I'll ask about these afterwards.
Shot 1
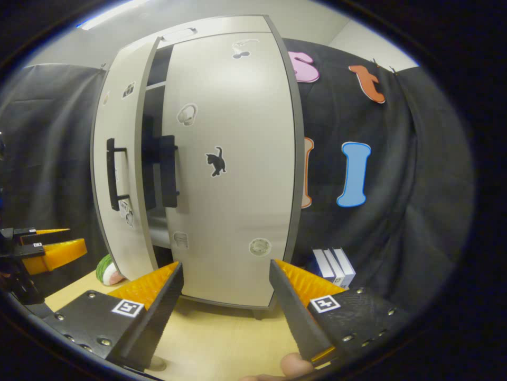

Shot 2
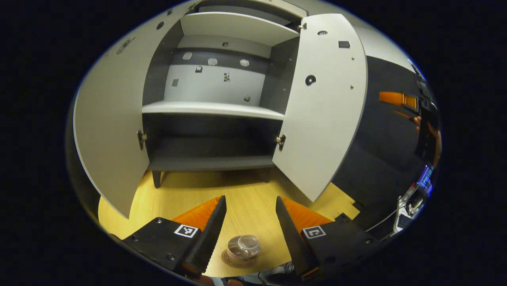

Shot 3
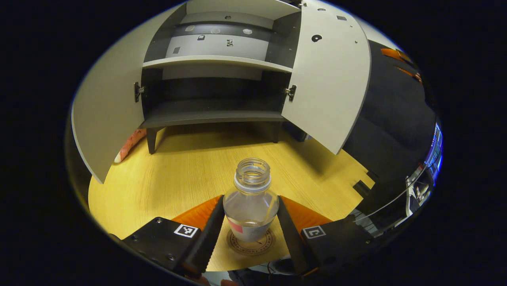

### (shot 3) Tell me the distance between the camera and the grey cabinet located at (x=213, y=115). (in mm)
357mm

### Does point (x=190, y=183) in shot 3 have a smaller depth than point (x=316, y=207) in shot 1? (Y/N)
Y

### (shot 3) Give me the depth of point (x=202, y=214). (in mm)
98mm

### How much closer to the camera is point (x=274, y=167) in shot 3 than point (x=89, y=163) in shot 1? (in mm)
253mm

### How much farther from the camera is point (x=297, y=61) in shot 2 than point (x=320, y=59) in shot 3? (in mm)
105mm

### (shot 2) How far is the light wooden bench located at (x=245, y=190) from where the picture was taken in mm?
461mm

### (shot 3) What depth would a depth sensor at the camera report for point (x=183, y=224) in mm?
70mm

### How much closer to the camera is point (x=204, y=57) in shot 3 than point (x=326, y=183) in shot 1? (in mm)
429mm

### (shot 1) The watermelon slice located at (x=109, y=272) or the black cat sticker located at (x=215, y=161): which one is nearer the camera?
the black cat sticker

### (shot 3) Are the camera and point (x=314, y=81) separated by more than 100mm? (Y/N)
Y

